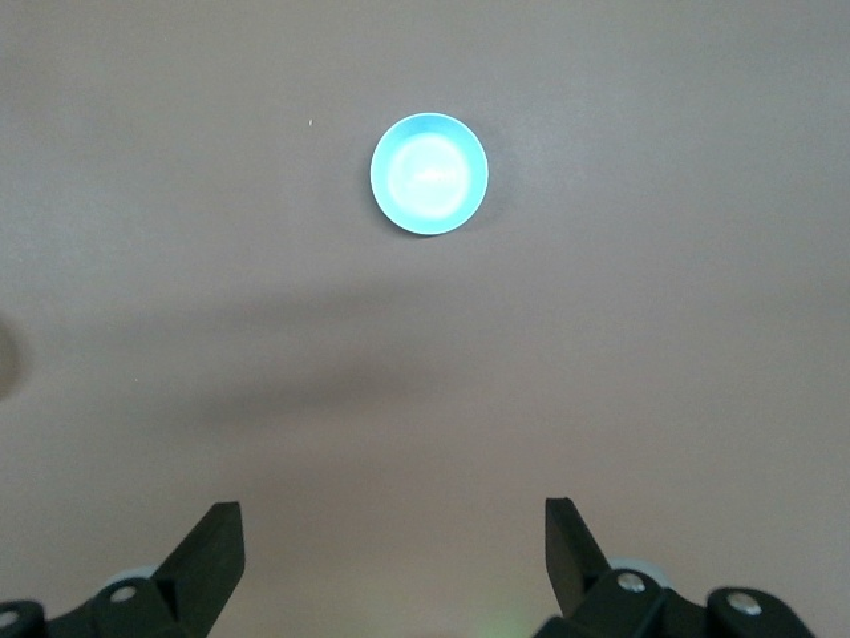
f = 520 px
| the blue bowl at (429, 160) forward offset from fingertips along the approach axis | 0.41 m. |
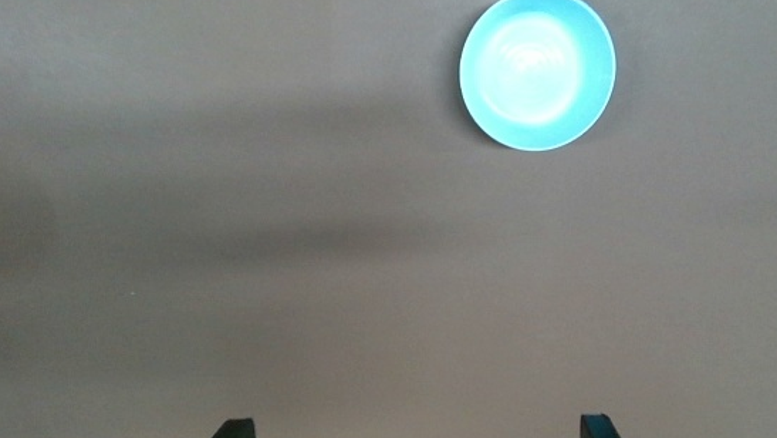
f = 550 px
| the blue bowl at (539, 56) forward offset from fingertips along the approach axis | 0.30 m. |
